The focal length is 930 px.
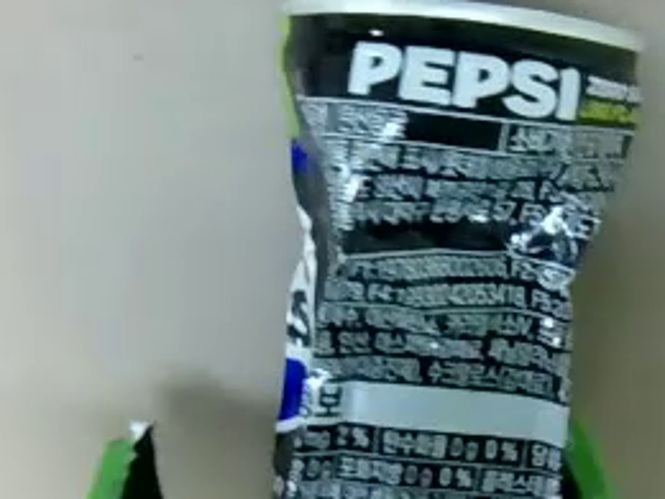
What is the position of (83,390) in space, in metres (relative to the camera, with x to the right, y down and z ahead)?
(-0.048, 0.027, 0.174)

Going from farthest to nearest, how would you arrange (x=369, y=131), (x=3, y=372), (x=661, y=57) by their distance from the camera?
(x=3, y=372) > (x=661, y=57) > (x=369, y=131)

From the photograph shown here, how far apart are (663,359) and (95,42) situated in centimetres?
11.6

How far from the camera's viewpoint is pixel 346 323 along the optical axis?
126 mm

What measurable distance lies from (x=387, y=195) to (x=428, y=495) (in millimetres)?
41

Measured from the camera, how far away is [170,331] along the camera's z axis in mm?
169

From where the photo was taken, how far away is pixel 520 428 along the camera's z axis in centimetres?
12.5

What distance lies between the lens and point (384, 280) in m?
0.124

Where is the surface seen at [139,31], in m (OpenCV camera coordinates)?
(-0.034, -0.038, 0.159)

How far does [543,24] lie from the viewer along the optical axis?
0.119 m

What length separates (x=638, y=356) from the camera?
160mm

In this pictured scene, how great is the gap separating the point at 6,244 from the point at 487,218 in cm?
9.5

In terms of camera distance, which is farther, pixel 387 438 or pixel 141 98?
pixel 141 98

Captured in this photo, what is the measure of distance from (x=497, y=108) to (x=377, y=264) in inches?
1.03

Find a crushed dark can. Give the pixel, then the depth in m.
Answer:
(448, 392), 0.124 m

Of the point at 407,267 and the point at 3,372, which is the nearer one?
the point at 407,267

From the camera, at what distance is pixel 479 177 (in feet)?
0.400

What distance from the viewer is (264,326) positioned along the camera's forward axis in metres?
0.167
